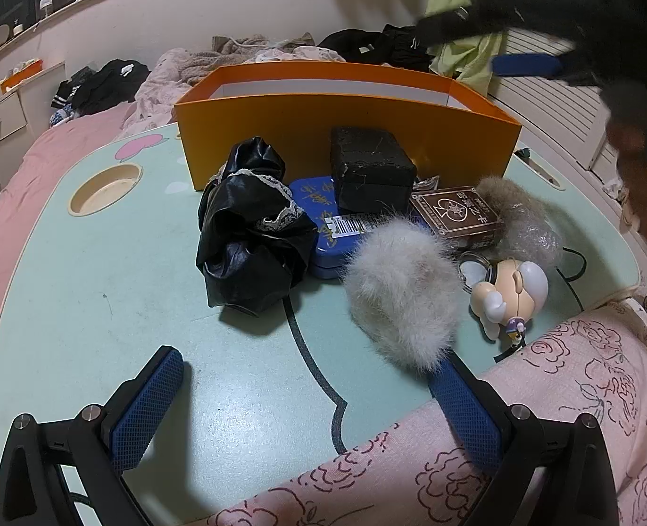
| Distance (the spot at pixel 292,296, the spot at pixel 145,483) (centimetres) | 11 |
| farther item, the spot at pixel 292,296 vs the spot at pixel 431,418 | spot at pixel 292,296 |
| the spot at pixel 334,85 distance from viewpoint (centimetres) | 24 |
